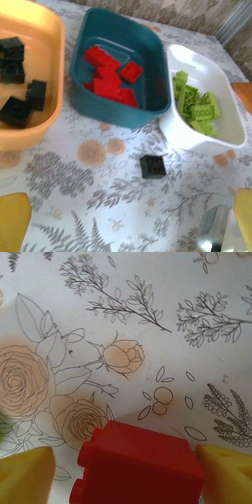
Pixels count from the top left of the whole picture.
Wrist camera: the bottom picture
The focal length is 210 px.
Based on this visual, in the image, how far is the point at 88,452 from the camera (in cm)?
7.6

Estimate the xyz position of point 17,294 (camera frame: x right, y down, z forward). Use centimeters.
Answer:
(-5.4, -4.1, 9.9)

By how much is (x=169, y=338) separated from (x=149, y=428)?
0.04 metres

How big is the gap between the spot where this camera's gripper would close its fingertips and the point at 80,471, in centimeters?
2.7

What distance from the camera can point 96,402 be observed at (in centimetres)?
9.9

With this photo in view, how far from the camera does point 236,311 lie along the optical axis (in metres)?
0.09

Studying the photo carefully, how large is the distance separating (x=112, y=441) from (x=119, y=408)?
2.4 cm

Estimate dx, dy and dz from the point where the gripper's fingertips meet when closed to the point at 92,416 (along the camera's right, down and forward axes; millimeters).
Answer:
(-16, -17, 7)

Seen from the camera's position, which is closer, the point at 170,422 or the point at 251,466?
the point at 251,466

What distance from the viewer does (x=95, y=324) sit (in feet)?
0.32

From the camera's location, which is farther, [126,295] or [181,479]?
[126,295]

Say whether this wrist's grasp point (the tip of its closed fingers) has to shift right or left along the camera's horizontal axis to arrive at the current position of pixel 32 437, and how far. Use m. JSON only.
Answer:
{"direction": "left", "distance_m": 0.048}

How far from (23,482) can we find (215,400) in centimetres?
8.3

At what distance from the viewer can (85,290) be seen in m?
0.10

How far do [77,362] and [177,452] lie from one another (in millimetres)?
60

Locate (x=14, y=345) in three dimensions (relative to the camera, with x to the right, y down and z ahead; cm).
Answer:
(-5.6, -1.7, 10.2)

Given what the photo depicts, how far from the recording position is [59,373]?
100 mm

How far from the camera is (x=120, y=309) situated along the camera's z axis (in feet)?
0.31

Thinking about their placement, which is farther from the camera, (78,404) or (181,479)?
(78,404)

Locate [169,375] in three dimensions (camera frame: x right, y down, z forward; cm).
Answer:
(2.0, -0.1, 9.4)

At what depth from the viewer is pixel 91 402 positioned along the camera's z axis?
100 millimetres

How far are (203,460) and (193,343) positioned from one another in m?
0.05

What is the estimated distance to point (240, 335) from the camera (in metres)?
0.09

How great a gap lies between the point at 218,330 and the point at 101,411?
6.5 cm
